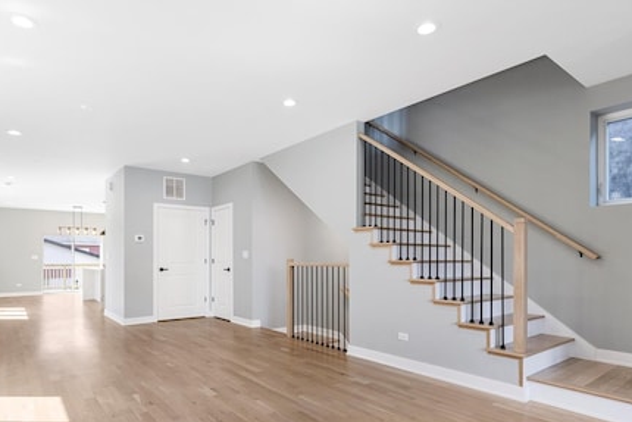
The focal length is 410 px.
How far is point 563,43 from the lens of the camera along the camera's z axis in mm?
3184

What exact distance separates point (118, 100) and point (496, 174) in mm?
4024

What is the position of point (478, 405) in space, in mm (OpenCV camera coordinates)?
(1241, 1500, 3137)

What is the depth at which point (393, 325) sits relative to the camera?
4.27 meters

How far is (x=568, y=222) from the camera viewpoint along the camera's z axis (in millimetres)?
4140

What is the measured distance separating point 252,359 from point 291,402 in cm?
139

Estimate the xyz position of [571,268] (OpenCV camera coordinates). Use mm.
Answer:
(2441, 568, 4088)

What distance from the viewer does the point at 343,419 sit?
2.82 m

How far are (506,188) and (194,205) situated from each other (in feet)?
17.0

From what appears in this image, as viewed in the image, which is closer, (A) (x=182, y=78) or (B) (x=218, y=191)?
(A) (x=182, y=78)

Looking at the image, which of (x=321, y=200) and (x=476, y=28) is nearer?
(x=476, y=28)

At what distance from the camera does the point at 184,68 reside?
3.39 m

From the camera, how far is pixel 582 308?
3986 mm

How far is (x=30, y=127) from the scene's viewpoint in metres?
4.74

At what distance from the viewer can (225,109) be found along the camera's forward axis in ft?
14.3

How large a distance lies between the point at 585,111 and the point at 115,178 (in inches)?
271

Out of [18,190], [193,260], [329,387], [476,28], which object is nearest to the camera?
[476,28]

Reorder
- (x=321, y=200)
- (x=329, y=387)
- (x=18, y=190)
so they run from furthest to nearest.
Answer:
(x=18, y=190), (x=321, y=200), (x=329, y=387)

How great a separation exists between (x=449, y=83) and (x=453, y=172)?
56.5 inches

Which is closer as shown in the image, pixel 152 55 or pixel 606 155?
pixel 152 55

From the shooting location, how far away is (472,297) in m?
3.98

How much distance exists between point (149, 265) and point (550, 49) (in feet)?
20.3

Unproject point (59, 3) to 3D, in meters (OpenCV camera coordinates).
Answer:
(-1.54, -1.23, 2.48)
